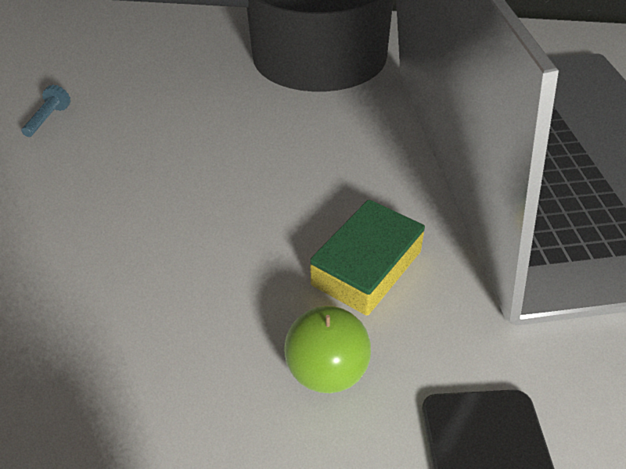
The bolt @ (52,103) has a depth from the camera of 26.7 inches.
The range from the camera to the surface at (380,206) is 21.2 inches.
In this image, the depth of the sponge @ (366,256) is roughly 19.6 inches.
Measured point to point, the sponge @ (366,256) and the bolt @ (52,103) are 15.8 inches apart.
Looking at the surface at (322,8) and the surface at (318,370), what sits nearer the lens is the surface at (318,370).
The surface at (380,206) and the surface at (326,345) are 6.4 inches apart.
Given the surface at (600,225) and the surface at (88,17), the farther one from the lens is the surface at (88,17).
